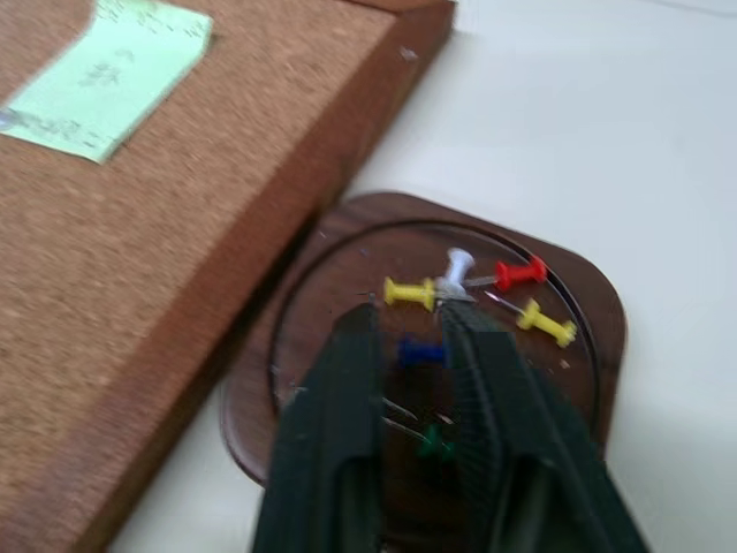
Depth reading at the tray near [347, 242]? Answer: 5.2 in
Quick check: how far is the tray near [347, 242] from the spot at pixel [62, 70]? Answer: 5.2 in
Report the depth value at the spot at pixel [62, 70]. Answer: 6.6 in
Please determine how far apart the spot at pixel [495, 315] and the spot at pixel [108, 391] are. Answer: 3.9 in
